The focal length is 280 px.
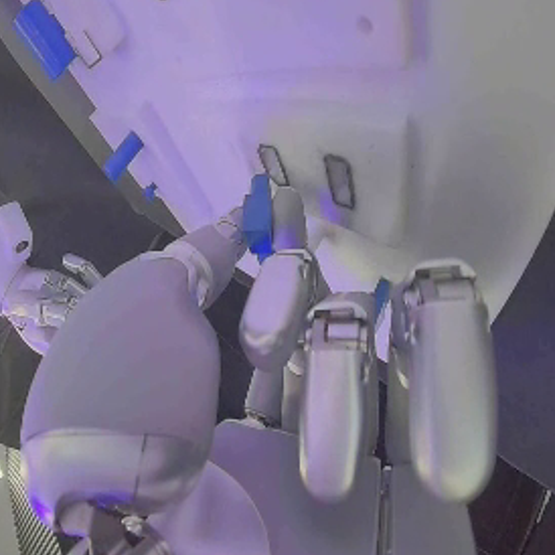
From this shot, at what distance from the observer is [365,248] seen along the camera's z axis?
0.149 meters

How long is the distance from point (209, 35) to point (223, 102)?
0.038 m

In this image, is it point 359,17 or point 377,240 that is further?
point 377,240

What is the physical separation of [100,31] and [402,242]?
0.193 meters

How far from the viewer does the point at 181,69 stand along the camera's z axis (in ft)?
0.393

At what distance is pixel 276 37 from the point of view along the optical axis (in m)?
0.079

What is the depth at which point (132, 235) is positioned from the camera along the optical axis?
1.065 meters

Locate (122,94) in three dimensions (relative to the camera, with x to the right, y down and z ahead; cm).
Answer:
(-13.3, -13.1, 19.5)

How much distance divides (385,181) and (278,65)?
0.170ft

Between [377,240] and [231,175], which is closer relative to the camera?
[377,240]

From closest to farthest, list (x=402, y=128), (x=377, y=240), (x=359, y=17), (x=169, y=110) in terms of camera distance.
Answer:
1. (x=359, y=17)
2. (x=402, y=128)
3. (x=377, y=240)
4. (x=169, y=110)

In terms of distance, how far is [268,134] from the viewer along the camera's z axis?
0.121 m

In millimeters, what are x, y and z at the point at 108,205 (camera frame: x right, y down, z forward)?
(-664, -230, 938)

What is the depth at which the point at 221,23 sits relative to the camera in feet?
0.280

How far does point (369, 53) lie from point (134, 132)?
0.209 m

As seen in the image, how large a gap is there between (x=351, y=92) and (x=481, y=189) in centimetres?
5.2

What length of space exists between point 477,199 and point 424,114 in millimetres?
31

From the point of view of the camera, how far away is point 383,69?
7.4 centimetres

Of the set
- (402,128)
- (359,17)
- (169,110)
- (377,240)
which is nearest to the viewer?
(359,17)

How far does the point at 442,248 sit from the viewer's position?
0.110 meters

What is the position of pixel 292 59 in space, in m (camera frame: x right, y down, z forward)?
(0.007, -0.059, 0.083)

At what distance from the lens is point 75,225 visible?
855 millimetres

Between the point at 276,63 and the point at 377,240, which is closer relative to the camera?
the point at 276,63
